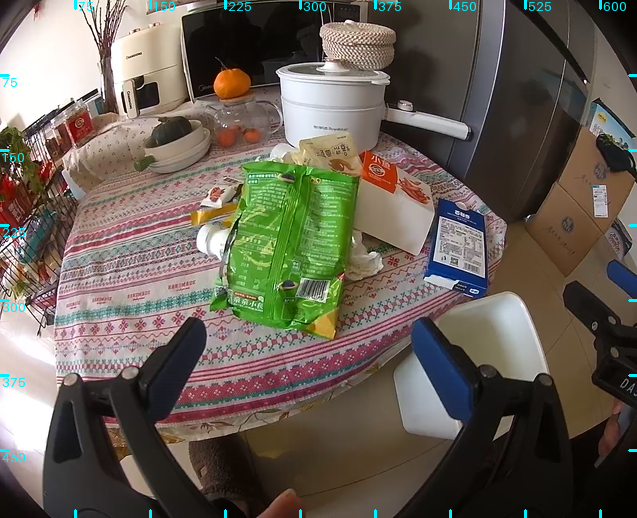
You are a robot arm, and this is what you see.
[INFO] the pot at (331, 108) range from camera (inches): 15.2
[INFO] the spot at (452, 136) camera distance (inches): 17.4
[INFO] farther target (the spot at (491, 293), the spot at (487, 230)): spot at (491, 293)
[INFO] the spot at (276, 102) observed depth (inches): 18.6
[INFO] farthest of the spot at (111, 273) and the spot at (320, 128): spot at (320, 128)
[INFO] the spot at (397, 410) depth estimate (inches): 17.2
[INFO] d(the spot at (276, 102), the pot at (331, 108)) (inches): 6.3
